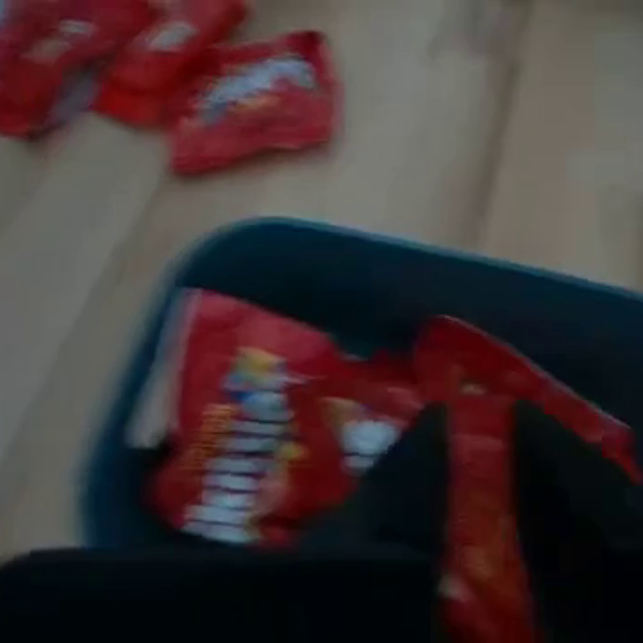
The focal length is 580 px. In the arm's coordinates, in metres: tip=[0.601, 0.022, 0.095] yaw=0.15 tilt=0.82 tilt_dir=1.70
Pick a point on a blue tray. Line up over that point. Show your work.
Blue tray: at (356, 283)
Spot straight below the gripper: (433, 507)
Gap right in the picture ≈ -0.025 m
Gap up in the picture ≈ 0.059 m
Picture right, in the arm's axes = (cos(yaw), sin(yaw)) = (cos(0.15), sin(0.15)) = (0.989, 0.149)
Picture up, in the arm's axes = (-sin(yaw), cos(yaw)) = (-0.149, 0.989)
Move = gap right × picture right + gap up × picture up = -0.025 × (0.989, 0.149) + 0.059 × (-0.149, 0.989) = (-0.034, 0.055) m
Target = tip + move = (0.601, 0.022) + (-0.034, 0.055) = (0.567, 0.077) m
Distance to move = √((-0.034)² + 0.055²) = 0.065 m
Already lined up (within 0.02 m)? 0.065 ≥ 0.02, so no
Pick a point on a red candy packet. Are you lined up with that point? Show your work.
Red candy packet: at (47, 88)
Spot straight below the gripper: (433, 507)
Gap right in the picture ≈ -0.164 m
Gap up in the picture ≈ 0.167 m
Picture right, in the arm's axes = (cos(yaw), sin(yaw)) = (cos(0.15), sin(0.15)) = (0.989, 0.149)
Picture up, in the arm's axes = (-sin(yaw), cos(yaw)) = (-0.149, 0.989)
Move = gap right × picture right + gap up × picture up = -0.164 × (0.989, 0.149) + 0.167 × (-0.149, 0.989) = (-0.187, 0.141) m
Target = tip + move = (0.601, 0.022) + (-0.187, 0.141) = (0.414, 0.163) m
Distance to move = √((-0.187)² + 0.141²) = 0.234 m
Lined up (within 0.02 m)? 0.234 ≥ 0.02, so no
